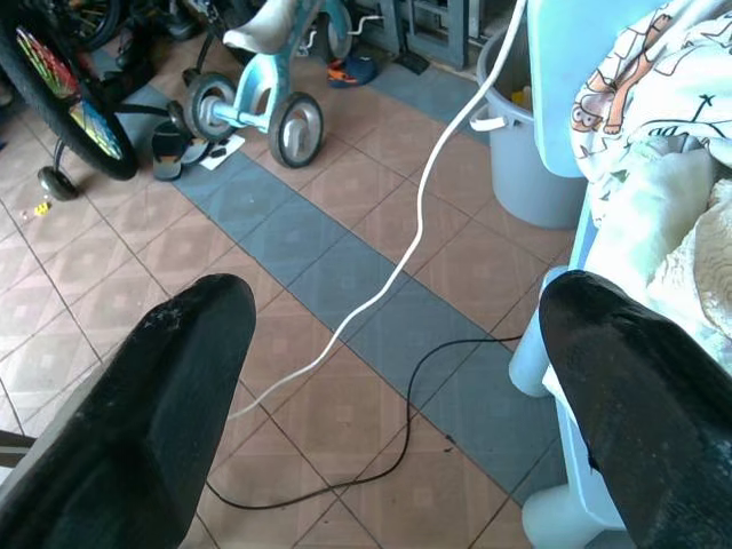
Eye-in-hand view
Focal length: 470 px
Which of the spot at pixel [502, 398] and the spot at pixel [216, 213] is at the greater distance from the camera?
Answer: The spot at pixel [216, 213] is more distant.
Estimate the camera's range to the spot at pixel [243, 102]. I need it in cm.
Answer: Roughly 114.1 centimetres from the viewpoint.
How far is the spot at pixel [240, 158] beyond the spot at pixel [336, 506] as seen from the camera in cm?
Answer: 43.4 centimetres, approximately.
